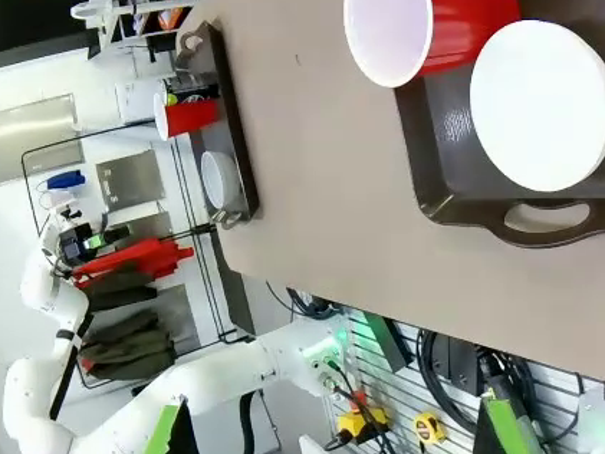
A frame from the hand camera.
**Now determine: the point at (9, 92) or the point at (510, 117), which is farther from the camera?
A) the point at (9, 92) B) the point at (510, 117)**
A) the point at (9, 92)

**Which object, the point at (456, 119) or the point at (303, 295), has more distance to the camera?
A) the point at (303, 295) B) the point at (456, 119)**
A) the point at (303, 295)

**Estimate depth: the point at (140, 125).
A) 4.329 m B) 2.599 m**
A) 4.329 m

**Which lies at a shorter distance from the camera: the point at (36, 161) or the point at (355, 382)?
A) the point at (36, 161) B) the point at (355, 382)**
B) the point at (355, 382)

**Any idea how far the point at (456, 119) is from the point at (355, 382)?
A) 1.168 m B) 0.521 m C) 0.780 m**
C) 0.780 m

